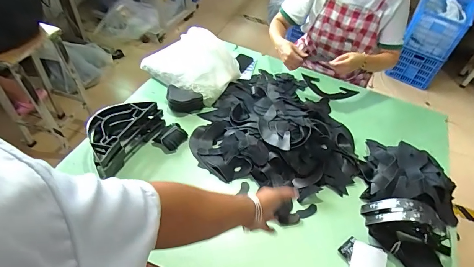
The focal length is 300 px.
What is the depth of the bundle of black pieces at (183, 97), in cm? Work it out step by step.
Opposite edges: (166, 96), (204, 107)
True size ≈ 14.4 cm
Size in pixels = √((204 - 166)² + (107 - 96)²) = 40 px
Depth = focal length × true size / size in pixels = 300 × 14.4 / 40 = 108.0 cm
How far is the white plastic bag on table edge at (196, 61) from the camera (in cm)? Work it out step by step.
Opposite edges: (160, 50), (212, 104)
True size ≈ 29.7 cm
Size in pixels = √((212 - 160)² + (104 - 50)²) = 75 px
Depth = focal length × true size / size in pixels = 300 × 29.7 / 75 = 118.8 cm
